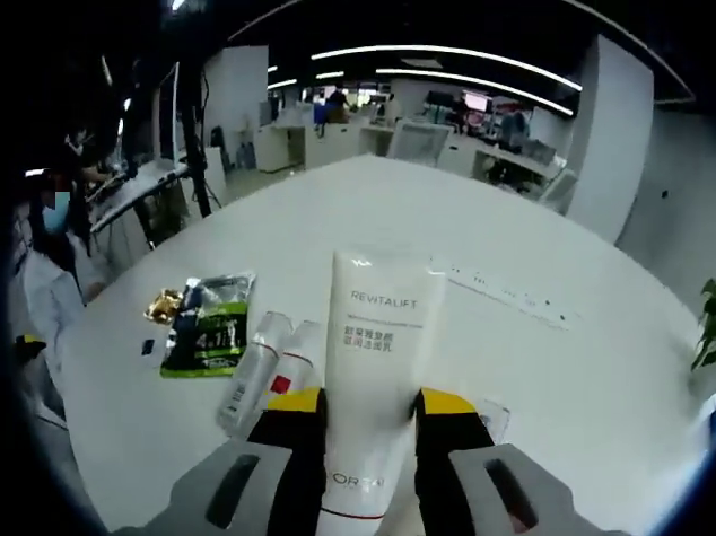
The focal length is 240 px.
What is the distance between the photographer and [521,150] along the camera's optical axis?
2093mm

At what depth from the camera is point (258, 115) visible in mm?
3184

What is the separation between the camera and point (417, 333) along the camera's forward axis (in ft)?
0.318

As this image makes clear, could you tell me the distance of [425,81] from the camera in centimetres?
400.8

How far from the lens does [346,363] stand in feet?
0.321

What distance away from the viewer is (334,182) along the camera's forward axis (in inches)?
24.50

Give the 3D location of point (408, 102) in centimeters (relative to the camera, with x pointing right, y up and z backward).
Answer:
(109.7, 388.8, -448.1)

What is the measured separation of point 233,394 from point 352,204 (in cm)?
42.4

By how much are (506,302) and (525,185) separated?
10.235 feet

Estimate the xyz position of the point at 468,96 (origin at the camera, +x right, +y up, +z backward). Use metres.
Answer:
(2.093, 3.443, -3.432)

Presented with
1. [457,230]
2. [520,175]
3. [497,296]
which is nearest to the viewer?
[497,296]

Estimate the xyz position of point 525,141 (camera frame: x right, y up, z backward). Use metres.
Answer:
(2.210, 1.751, -2.282)

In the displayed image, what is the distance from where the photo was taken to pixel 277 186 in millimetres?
608

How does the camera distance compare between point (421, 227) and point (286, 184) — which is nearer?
point (421, 227)

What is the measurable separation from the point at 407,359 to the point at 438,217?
0.424 metres

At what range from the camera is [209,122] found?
2.717 m

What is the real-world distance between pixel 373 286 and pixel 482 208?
0.556m

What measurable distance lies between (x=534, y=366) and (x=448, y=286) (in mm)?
155

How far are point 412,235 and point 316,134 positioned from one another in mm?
2632

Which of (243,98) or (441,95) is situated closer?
(243,98)

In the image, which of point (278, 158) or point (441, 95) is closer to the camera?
point (278, 158)

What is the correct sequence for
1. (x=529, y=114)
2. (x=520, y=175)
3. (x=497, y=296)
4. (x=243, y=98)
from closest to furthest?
(x=497, y=296), (x=520, y=175), (x=243, y=98), (x=529, y=114)

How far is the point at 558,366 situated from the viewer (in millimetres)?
190
